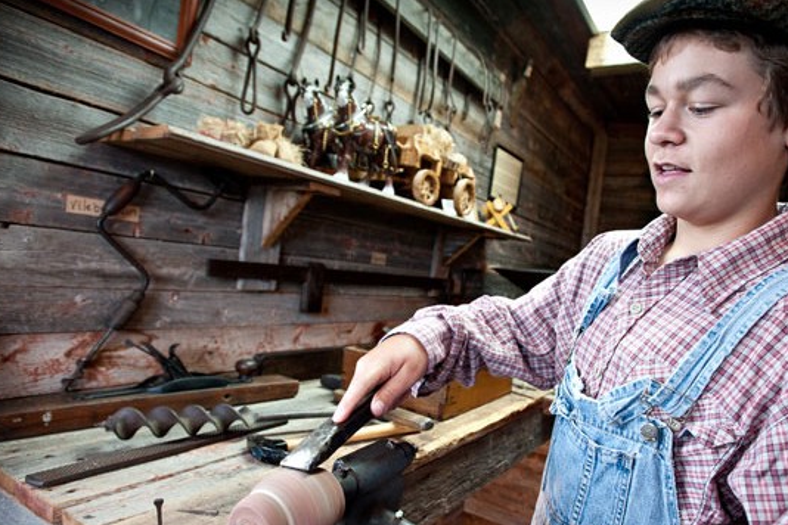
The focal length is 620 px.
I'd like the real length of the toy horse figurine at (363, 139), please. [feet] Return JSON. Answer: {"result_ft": 0.9}
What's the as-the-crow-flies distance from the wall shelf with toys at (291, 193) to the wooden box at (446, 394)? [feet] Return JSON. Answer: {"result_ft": 1.7}
